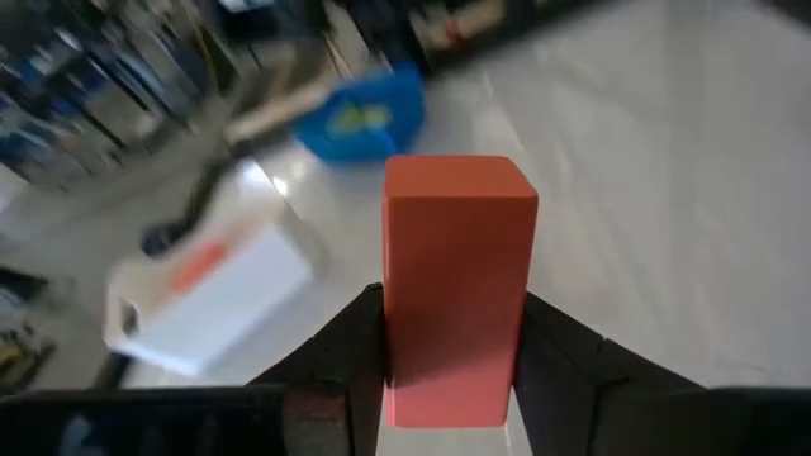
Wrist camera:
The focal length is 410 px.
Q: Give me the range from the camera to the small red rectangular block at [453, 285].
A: 82 mm.
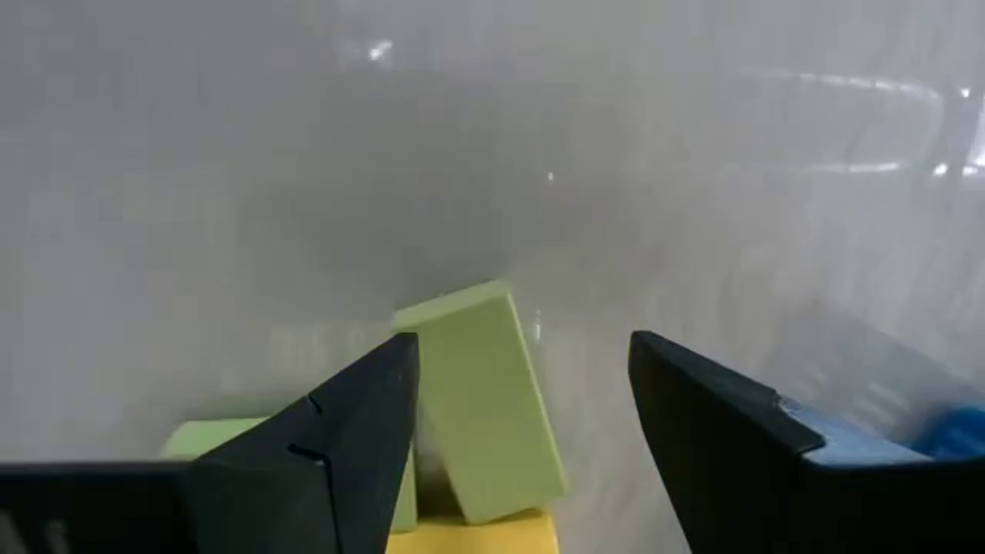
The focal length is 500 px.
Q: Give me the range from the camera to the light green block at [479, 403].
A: 132 mm.
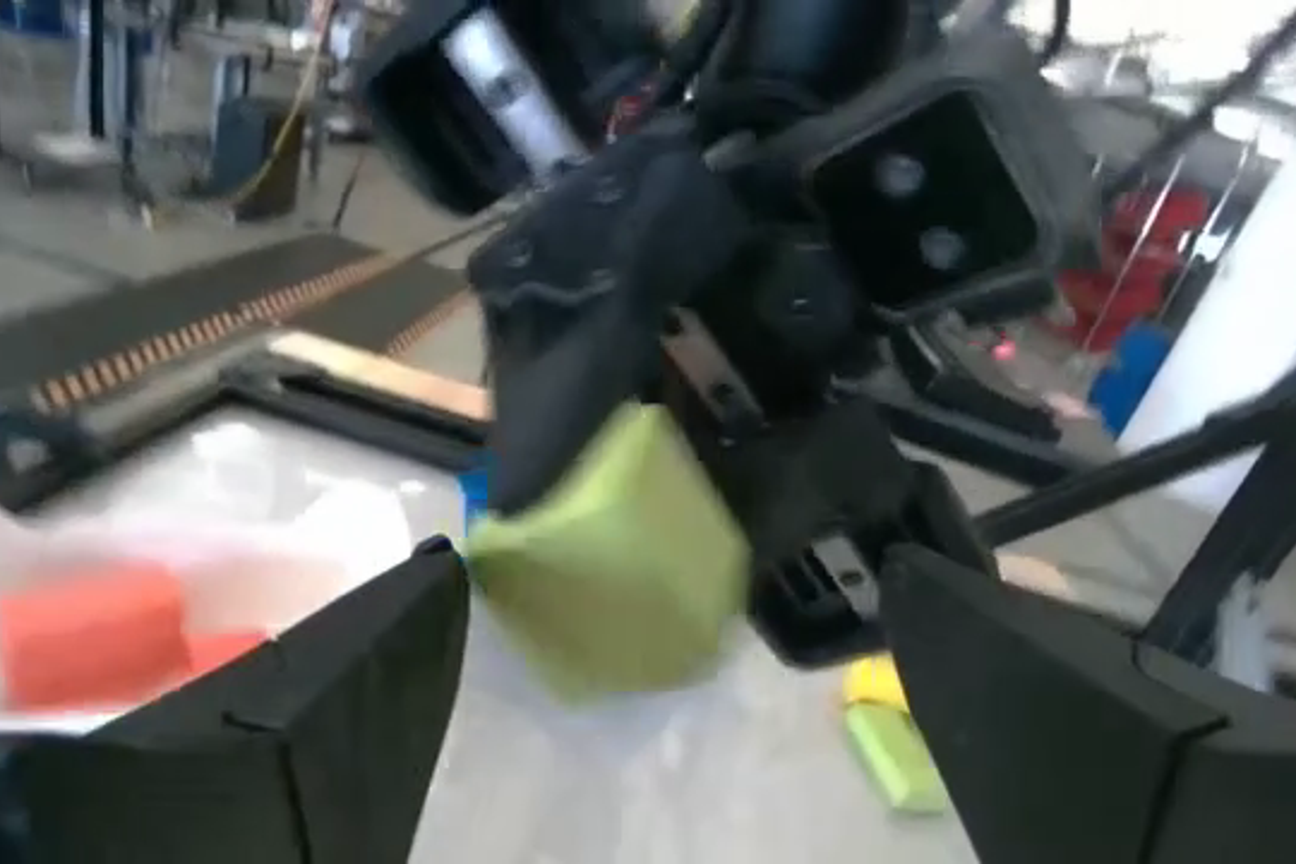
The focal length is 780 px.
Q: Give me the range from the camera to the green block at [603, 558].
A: 107 mm.
